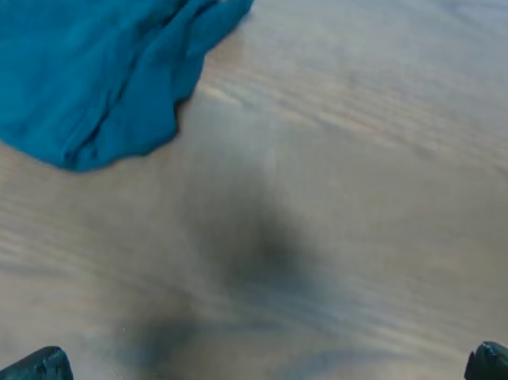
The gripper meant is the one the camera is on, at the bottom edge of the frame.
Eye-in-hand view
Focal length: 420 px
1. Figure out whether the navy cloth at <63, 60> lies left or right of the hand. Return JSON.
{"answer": "left"}
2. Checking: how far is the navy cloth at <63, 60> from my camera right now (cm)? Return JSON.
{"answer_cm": 31.2}
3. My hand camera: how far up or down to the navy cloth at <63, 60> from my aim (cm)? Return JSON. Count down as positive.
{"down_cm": -4.0}
